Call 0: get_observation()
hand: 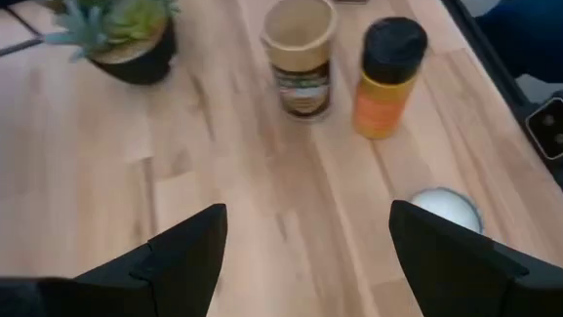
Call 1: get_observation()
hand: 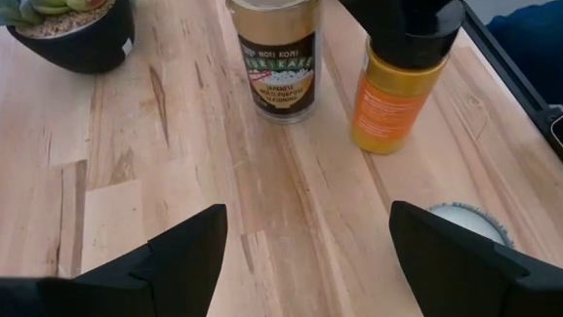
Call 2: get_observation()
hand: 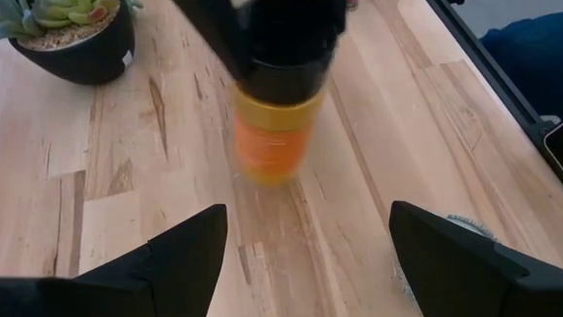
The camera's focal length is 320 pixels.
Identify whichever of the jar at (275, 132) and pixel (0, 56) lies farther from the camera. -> pixel (0, 56)
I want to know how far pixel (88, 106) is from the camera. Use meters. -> 0.304 m
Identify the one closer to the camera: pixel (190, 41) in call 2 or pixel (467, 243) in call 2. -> pixel (467, 243) in call 2
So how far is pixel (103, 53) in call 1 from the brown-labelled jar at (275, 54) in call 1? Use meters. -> 0.182 m
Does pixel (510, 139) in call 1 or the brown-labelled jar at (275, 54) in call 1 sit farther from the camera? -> pixel (510, 139) in call 1
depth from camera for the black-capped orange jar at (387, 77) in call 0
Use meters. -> 0.227 m
